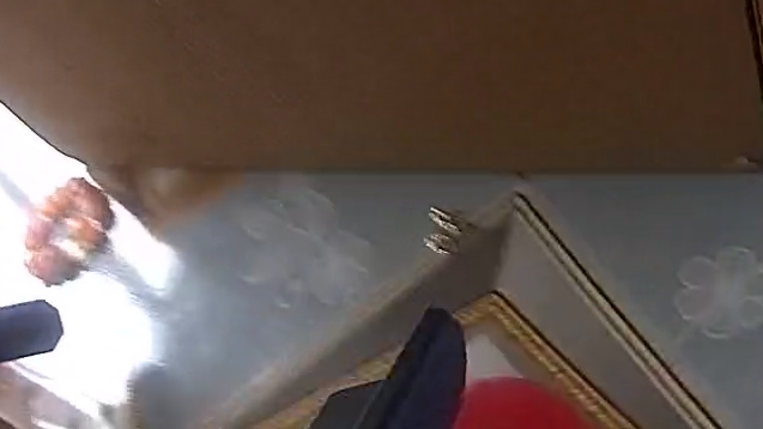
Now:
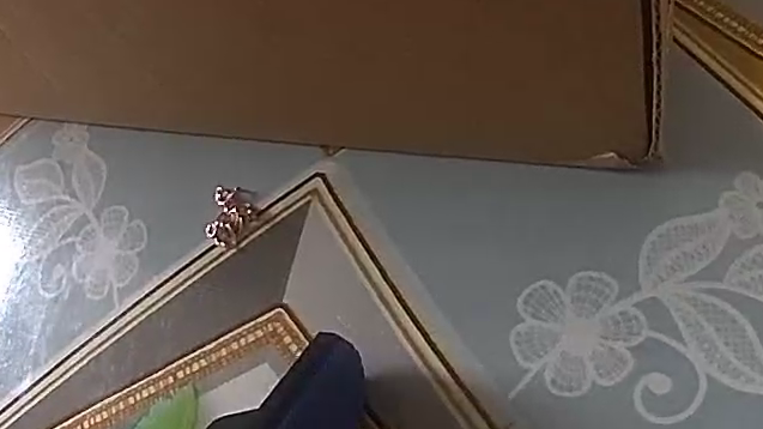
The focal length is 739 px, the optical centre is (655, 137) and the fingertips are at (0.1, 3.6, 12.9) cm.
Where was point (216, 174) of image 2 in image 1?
[431, 200]
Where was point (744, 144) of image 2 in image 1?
out of view
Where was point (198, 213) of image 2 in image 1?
[419, 230]
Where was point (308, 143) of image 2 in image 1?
[505, 171]
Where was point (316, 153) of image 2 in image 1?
[513, 179]
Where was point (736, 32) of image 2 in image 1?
out of view
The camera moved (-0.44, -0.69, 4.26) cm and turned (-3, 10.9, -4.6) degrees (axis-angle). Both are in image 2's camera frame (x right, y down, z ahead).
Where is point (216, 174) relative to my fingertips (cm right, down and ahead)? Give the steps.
In image 1: (431, 200)
Lens distortion: too large to triangulate
Depth by eye ≈ 13.6 cm
Right of the camera ≈ -9.3 cm
Down from the camera ≈ 0.8 cm
From the fingertips = (right, down, depth) - fingertips = (-9.3, 0.8, 13.6) - (0.1, 3.6, 12.9) = (-9.4, -2.8, 0.7) cm
Would closing now pinch that exact spot? no
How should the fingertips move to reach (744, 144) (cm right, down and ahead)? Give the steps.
In image 1: out of view, so can't triangulate
Depth by eye ≈ 13.6 cm
Right of the camera = (x - centre x) · depth / focal length = (744 - 655) · 13.6 / 739 = 1.6 cm
Down from the camera = (y - centre y) · depth / focal length = (144 - 137) · 13.6 / 739 = 0.1 cm
From the fingertips = (right, down, depth) - fingertips = (1.6, 0.1, 13.6) - (0.1, 3.6, 12.9) = (1.5, -3.5, 0.7) cm
Would closing now pinch that exact spot? no
